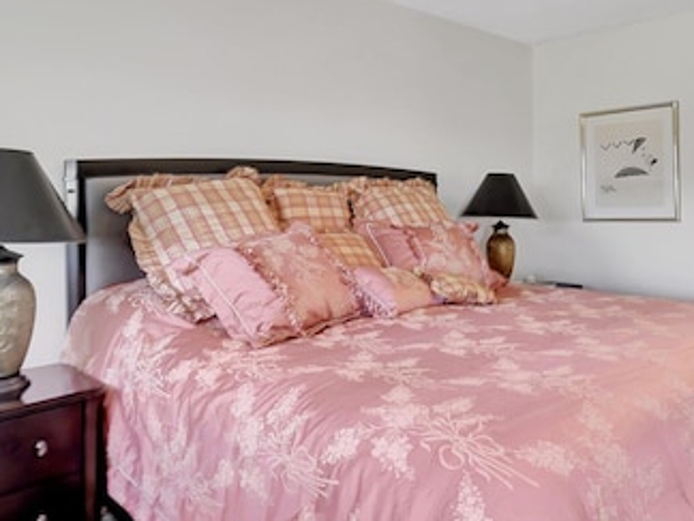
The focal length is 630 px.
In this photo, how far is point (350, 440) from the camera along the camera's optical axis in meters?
1.30

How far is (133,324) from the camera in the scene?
2.16 meters

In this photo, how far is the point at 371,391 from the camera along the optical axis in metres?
1.46

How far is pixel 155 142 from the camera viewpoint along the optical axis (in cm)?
274

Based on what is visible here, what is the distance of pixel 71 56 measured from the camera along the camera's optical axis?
99.0 inches

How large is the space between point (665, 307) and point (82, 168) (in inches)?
90.9

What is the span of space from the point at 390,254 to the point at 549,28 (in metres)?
2.20

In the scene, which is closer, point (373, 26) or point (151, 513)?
point (151, 513)

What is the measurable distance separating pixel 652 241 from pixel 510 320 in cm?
208

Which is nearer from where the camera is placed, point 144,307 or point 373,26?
point 144,307

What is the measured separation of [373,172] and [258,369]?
6.15ft

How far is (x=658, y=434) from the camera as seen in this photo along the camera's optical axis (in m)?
1.25

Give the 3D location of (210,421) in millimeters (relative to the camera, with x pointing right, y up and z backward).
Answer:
(-321, -388, -1673)

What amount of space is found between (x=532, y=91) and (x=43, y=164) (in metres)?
3.19

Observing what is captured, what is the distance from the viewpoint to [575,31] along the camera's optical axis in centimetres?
387

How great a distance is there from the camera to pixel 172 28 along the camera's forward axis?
108 inches

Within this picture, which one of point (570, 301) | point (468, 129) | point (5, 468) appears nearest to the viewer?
point (5, 468)

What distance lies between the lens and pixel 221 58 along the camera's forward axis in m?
2.87

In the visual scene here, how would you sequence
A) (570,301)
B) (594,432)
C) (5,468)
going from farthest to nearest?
(570,301) > (5,468) > (594,432)

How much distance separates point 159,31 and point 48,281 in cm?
109

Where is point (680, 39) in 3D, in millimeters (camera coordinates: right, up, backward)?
(2044, 1349, -3463)

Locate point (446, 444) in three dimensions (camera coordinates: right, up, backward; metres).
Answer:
(0.19, -0.33, -1.17)

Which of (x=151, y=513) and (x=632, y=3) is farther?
(x=632, y=3)
